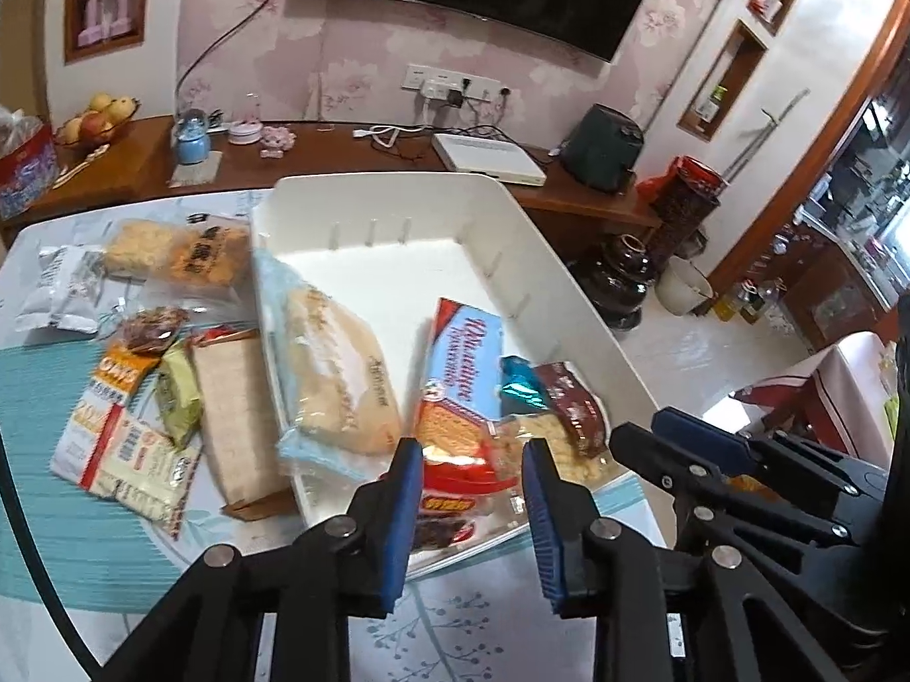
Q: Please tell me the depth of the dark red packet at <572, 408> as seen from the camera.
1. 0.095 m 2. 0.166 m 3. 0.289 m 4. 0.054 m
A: 3
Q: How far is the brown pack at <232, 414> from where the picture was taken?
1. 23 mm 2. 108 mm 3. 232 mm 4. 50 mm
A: 3
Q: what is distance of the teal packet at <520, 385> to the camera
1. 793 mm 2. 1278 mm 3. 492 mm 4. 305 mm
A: 4
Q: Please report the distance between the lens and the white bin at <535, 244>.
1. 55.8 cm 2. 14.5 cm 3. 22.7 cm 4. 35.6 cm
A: 4
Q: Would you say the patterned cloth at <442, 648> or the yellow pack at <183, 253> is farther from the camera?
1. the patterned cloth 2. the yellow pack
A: 2
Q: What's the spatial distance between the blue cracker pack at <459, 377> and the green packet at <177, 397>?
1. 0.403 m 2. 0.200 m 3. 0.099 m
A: 2
